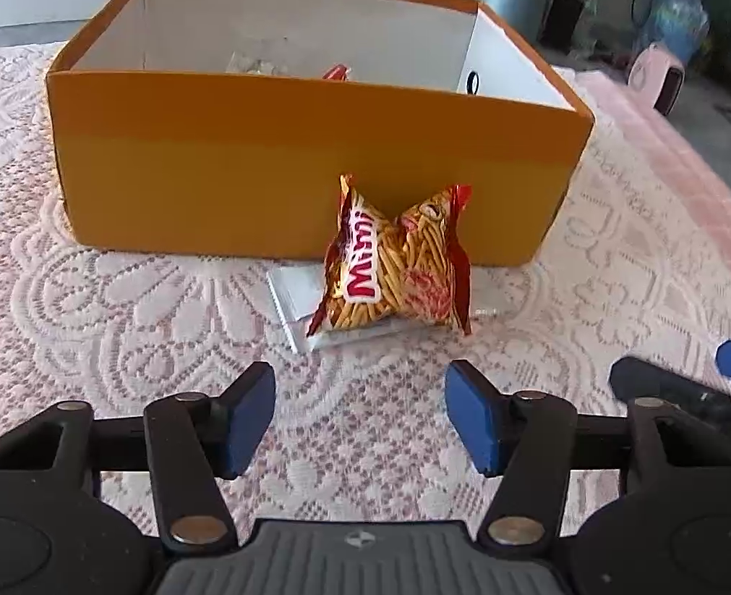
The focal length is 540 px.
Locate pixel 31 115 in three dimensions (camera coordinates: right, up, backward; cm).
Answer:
(-27.9, 14.4, -36.7)

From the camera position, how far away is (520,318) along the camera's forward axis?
324 mm

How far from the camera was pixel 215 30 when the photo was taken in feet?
1.277

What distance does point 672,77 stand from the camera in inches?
58.72

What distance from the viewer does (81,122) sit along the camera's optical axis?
22.6cm

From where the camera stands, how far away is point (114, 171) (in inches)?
9.87

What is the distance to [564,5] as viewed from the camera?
5.683 ft

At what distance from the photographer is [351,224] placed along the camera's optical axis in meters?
0.262

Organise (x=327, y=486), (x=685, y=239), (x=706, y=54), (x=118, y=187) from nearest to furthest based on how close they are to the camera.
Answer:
(x=327, y=486) → (x=118, y=187) → (x=685, y=239) → (x=706, y=54)

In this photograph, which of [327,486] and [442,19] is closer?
[327,486]

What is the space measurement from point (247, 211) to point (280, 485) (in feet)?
0.468

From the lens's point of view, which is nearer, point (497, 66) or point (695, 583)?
point (695, 583)

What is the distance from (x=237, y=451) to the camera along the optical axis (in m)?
0.106

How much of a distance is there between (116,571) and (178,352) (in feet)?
0.728

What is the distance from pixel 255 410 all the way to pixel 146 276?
19.9 centimetres

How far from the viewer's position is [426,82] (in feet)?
1.489

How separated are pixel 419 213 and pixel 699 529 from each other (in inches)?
8.92

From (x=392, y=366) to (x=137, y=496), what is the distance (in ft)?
0.471

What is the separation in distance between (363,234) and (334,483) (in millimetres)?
118

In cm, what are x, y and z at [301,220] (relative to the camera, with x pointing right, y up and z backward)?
(-3.5, 4.2, -29.1)

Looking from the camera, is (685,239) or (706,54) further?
(706,54)

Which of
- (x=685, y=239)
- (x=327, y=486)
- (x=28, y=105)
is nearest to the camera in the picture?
(x=327, y=486)

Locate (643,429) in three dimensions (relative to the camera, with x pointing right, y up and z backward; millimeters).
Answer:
(50, -25, -86)
